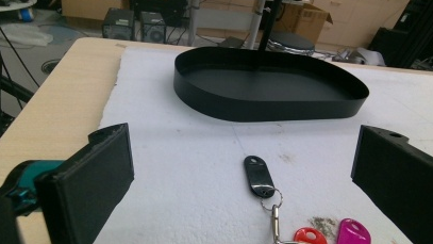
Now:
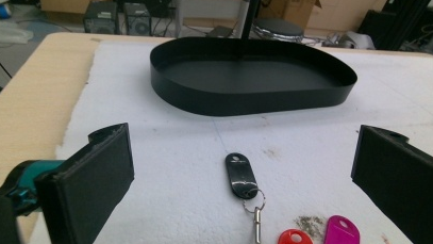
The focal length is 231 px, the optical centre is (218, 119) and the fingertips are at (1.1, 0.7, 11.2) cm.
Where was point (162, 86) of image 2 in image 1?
[185, 91]
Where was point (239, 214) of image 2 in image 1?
[257, 211]
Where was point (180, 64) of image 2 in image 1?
[200, 71]
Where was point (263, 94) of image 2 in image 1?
[279, 102]
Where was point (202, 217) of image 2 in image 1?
[224, 211]
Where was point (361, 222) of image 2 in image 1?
[372, 226]
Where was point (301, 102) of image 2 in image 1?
[315, 113]
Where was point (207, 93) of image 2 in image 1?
[228, 99]
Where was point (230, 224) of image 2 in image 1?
[249, 219]
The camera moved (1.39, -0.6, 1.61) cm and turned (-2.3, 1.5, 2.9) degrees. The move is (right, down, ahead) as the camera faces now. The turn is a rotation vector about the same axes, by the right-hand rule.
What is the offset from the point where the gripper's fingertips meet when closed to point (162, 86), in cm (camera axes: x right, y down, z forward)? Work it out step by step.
Match in image 1: (185, 91)
Lens distortion: small
Without the rotation = (185, 91) rotated by (2.3, -1.5, -2.9) degrees = (177, 83)
Shift in x = 177 - 162 = 15 px
Pixels from centre = 177 - 218 = -41 px
Depth = (focal length · move right - pixels from centre · move ahead) / shift = (231 · 1.39 - (-41) · 1.61) / 15 = (321.09 - (-66.01)) / 15 = 387.1 / 15 = 25.8 cm
Right of the camera = (x - centre x) · depth / focal length = (162 - 218) · 25.8 / 231 = -6.3 cm
Down from the camera = (y - centre y) · depth / focal length = (86 - 119) · 25.8 / 231 = -3.7 cm
From the fingertips = (right, down, depth) - fingertips = (-6.3, -3.7, 25.8) - (1.1, 0.7, 11.2) = (-7.4, -4.4, 14.6) cm
Is that point where the fingertips would close? no
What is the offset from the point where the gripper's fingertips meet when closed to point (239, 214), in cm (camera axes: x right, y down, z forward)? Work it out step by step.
Match in image 1: (257, 211)
Lens distortion: small
Without the rotation = (257, 211) rotated by (2.3, -1.5, -2.9) degrees = (255, 198)
Shift in x = 255 - 239 = 16 px
Pixels from centre = 255 - 218 = 37 px
Depth = (focal length · move right - pixels from centre · move ahead) / shift = (231 · 1.39 - 37 · 1.61) / 16 = (321.09 - 59.57) / 16 = 261.52 / 16 = 16.3 cm
Right of the camera = (x - centre x) · depth / focal length = (239 - 218) · 16.3 / 231 = 1.5 cm
Down from the camera = (y - centre y) · depth / focal length = (214 - 119) · 16.3 / 231 = 6.7 cm
From the fingertips = (right, down, depth) - fingertips = (1.5, 6.7, 16.3) - (1.1, 0.7, 11.2) = (0.4, 6.0, 5.1) cm
Is that point where the fingertips would close? no
